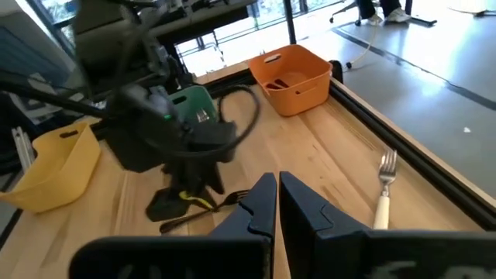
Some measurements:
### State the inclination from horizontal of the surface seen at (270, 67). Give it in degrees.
81 degrees

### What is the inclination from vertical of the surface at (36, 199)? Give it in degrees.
6 degrees

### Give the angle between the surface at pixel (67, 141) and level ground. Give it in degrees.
69 degrees

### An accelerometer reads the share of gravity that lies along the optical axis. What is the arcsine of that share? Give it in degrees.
39 degrees

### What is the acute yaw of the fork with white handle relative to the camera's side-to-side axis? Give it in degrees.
65 degrees

